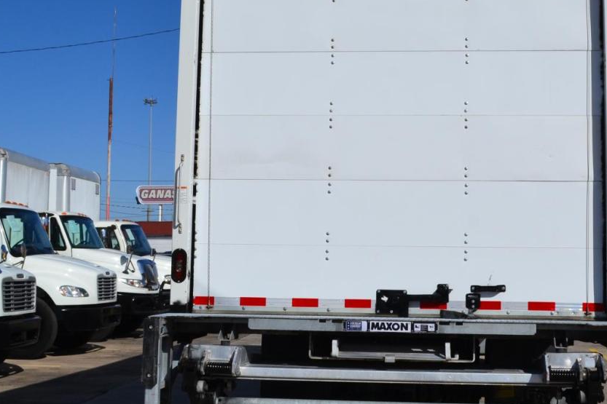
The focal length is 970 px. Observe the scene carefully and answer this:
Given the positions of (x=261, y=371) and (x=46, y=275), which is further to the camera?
(x=46, y=275)

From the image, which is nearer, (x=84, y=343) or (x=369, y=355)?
(x=369, y=355)

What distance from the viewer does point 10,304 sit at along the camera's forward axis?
12582 mm

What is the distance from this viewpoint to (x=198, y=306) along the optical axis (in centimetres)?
627

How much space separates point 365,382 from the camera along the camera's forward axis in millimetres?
5774

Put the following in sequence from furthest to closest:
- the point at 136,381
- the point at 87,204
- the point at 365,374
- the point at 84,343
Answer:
the point at 87,204, the point at 84,343, the point at 136,381, the point at 365,374

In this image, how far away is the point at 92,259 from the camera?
60.2 ft

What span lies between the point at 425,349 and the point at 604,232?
1.32 m

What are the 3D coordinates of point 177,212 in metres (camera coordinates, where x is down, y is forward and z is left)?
(0.07, 6.26, 0.79)

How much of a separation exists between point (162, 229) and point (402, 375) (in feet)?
154

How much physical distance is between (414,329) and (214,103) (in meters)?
1.97

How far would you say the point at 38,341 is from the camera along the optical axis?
14470mm

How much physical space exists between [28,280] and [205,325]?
7.66 m

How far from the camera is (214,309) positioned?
6.25 m

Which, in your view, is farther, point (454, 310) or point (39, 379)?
point (39, 379)

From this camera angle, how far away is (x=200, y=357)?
5960mm

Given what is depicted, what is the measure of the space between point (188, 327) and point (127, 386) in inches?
266

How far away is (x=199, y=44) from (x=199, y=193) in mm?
972

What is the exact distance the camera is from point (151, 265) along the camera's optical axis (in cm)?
1927

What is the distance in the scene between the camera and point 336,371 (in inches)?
229

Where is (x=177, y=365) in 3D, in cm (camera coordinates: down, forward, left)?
(101, 615, 77)

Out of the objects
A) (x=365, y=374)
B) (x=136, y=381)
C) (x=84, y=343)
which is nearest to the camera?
(x=365, y=374)

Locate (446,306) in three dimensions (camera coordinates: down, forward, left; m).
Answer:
(0.64, 5.91, -0.88)
